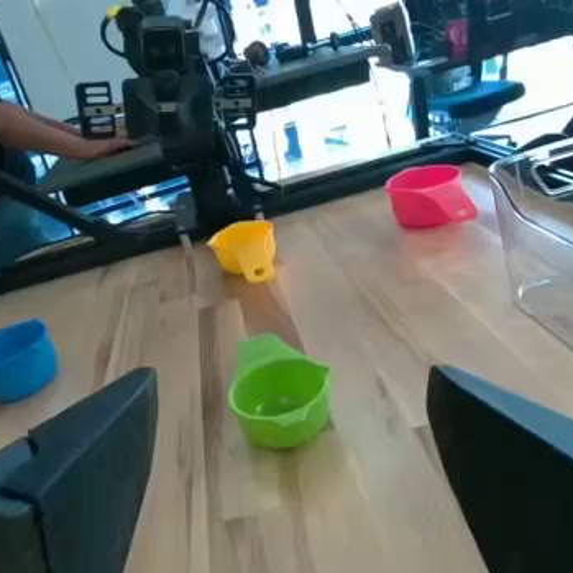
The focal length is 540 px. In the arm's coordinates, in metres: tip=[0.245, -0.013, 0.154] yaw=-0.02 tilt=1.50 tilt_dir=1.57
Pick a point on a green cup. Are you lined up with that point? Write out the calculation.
Green cup: at (279, 386)
Going straight down, the gripper lands: below the picture
Error right in the picture ≈ -0.027 m
Error up in the picture ≈ 0.226 m
Picture right, in the arm's axes = (cos(yaw), sin(yaw)) = (cos(-0.02), sin(-0.02)) = (1.000, -0.020)
Picture up, in the arm's axes = (-sin(yaw), cos(yaw)) = (0.020, 1.000)
Move = error right × picture right + error up × picture up = -0.027 × (1.000, -0.020) + 0.226 × (0.020, 1.000) = (-0.022, 0.227) m
New position = tip + move = (0.245, -0.013) + (-0.022, 0.227) = (0.223, 0.214) m
Length of the move = √((-0.022)² + 0.227²) = 0.228 m
Lined up (within 0.02 m)? 0.228 ≥ 0.02, so no
